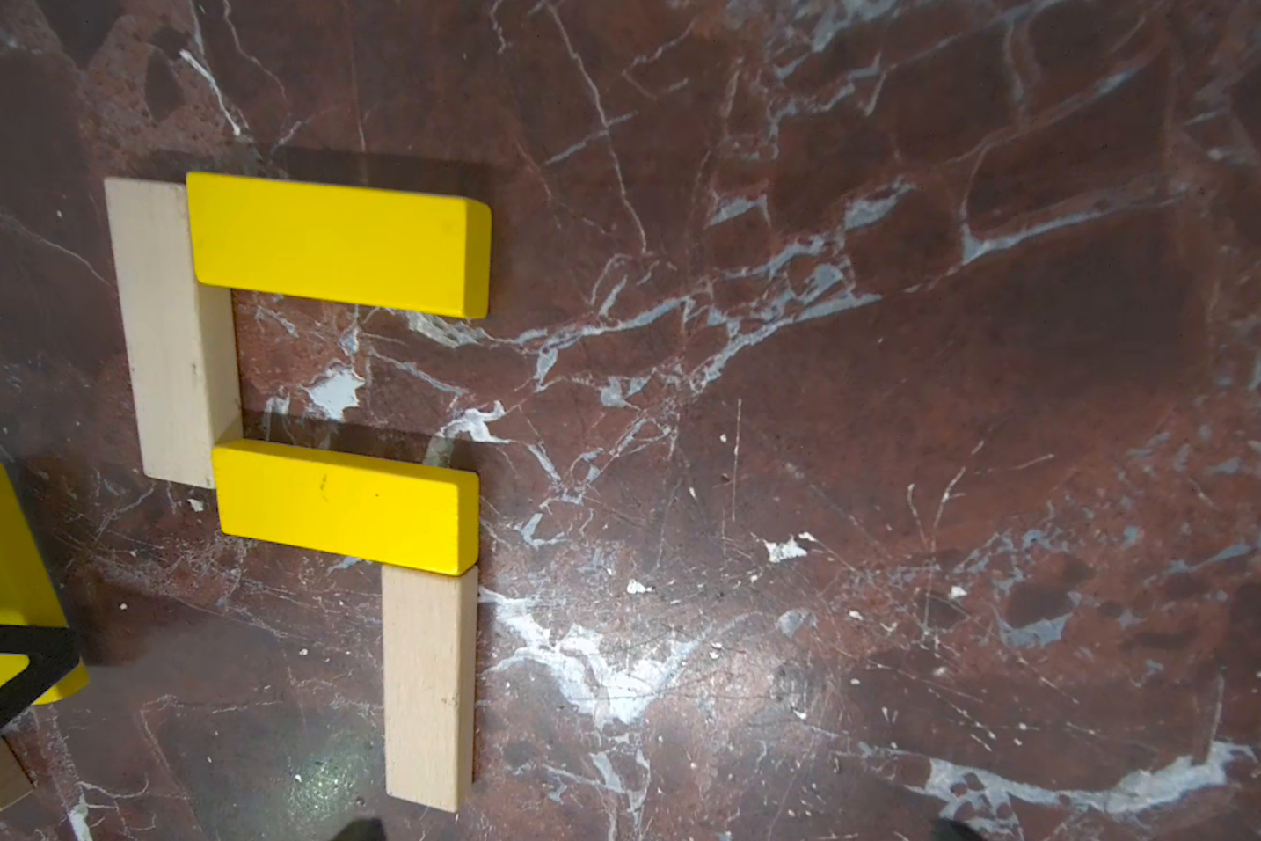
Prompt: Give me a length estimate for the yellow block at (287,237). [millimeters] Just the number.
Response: 93

